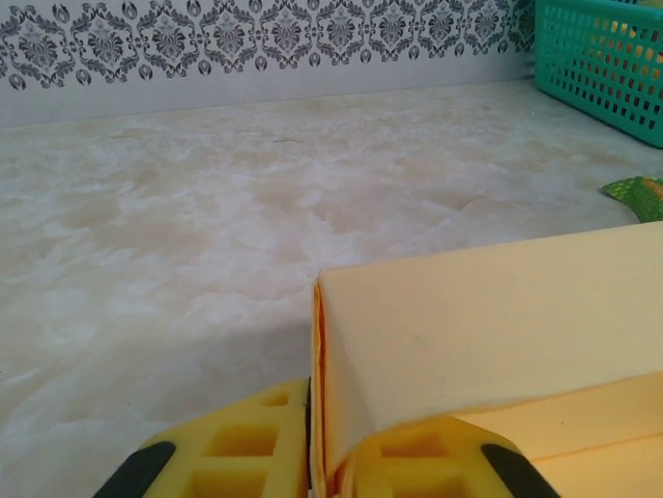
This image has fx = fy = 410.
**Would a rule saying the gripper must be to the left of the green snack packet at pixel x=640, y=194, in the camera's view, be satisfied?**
yes

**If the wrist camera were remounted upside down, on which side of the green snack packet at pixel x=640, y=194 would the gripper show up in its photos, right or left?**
right

